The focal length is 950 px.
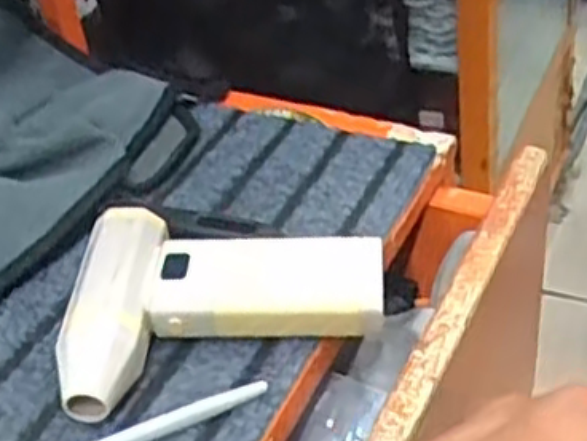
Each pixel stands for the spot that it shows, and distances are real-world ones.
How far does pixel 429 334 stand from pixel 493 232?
0.243 feet

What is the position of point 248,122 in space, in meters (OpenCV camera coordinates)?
(-0.026, -0.057, 0.555)

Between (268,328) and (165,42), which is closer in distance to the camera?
(268,328)

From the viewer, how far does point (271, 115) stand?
0.564 meters

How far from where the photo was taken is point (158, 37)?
2.597 feet

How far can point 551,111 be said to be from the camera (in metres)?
1.552

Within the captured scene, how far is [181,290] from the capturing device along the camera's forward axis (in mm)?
420

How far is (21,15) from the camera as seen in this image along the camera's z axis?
1.886 feet

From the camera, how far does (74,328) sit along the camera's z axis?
15.92 inches

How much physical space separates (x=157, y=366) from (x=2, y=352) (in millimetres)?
76

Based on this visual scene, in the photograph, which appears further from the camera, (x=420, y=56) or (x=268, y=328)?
(x=420, y=56)

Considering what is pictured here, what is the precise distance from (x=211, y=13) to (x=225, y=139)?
0.265m

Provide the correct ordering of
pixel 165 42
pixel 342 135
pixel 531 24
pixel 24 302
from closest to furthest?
pixel 24 302, pixel 342 135, pixel 165 42, pixel 531 24

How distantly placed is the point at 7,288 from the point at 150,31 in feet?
1.210

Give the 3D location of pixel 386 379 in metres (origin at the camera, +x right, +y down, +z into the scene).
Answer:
(0.048, 0.082, 0.489)

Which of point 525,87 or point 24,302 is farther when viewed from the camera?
point 525,87

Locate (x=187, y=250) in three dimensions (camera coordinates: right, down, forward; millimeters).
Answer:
(-48, 14, 436)

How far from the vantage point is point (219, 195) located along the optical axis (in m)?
0.513

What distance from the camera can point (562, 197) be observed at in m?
1.653

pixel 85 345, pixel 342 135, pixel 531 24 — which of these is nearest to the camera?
pixel 85 345

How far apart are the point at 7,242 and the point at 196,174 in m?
0.108

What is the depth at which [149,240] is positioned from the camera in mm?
443

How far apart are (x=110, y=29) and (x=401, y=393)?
19.56 inches
